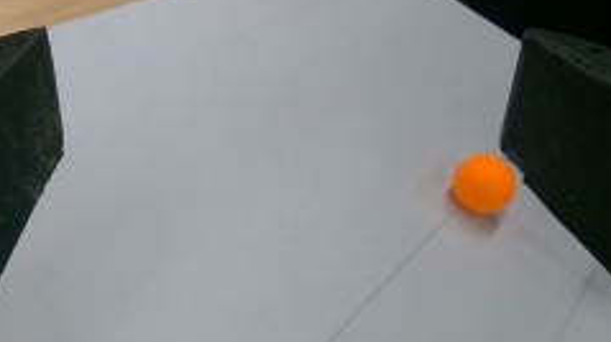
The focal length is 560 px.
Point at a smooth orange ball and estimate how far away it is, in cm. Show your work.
Position in the image: (484, 182)
Edge pixels: (463, 162), (504, 204)
Apparent size = sqrt((504 - 463)^2 + (204 - 162)^2) = 59 px
True size ≈ 3.7 cm
Depth = focal length * true size / apparent size = 560 * 3.7 / 59 = 35.1 cm
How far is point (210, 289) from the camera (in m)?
0.30
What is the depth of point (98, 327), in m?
0.27
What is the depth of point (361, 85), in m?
0.47
